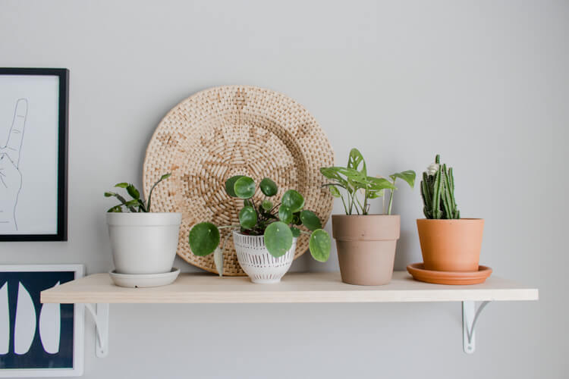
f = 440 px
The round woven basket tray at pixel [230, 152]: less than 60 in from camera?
Yes.

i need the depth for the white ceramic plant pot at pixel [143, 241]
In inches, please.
Roughly 31.4 in.

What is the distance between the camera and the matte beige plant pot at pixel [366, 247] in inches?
Roughly 32.2 in.

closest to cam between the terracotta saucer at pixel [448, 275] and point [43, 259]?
The terracotta saucer at pixel [448, 275].

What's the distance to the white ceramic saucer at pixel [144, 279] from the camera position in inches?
Roughly 31.3 in.

